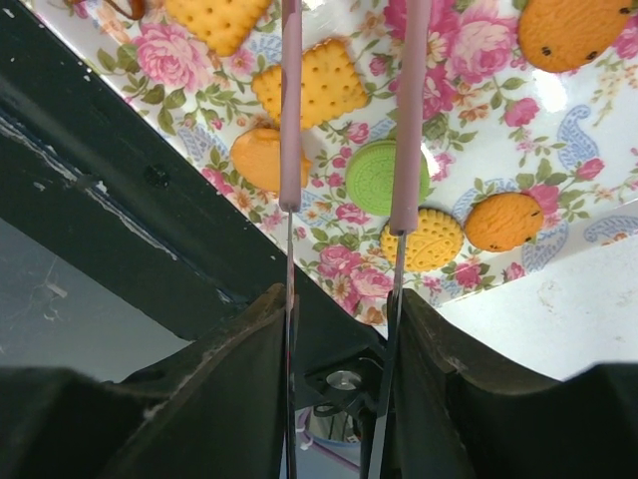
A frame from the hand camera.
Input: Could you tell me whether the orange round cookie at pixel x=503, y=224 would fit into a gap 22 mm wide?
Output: No
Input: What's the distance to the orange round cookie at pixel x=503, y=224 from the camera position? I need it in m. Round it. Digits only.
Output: 0.24
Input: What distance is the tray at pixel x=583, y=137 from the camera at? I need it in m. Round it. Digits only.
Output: 0.21
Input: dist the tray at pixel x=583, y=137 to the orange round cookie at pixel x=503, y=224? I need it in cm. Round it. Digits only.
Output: 6
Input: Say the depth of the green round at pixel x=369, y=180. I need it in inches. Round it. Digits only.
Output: 9
